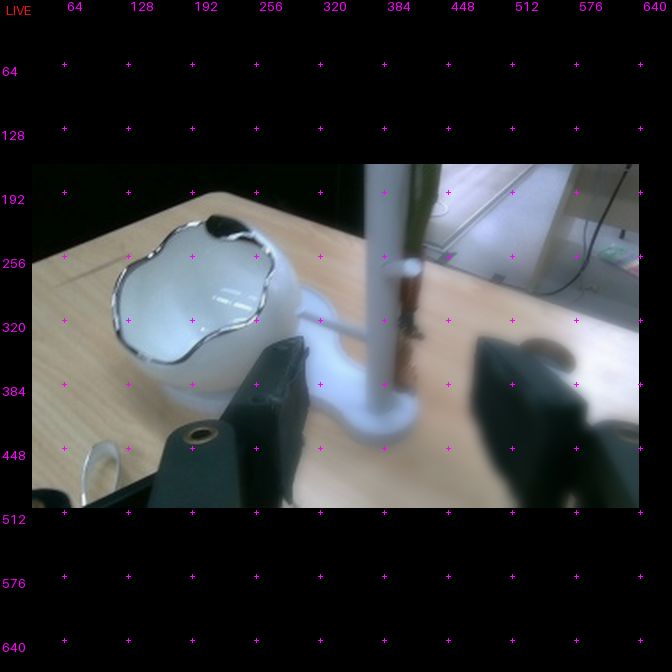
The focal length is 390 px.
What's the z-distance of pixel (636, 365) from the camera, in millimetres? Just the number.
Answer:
325
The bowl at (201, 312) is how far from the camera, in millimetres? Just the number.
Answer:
339
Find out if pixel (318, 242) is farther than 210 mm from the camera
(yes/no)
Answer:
Yes
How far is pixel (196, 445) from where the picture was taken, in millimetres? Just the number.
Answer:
65
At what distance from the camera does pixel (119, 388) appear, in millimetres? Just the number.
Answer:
330
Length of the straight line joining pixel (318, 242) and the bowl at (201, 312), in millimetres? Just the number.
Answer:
214
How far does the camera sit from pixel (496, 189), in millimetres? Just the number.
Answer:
2265
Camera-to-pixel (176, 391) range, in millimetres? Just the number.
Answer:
311
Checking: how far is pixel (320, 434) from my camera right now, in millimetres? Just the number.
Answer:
287
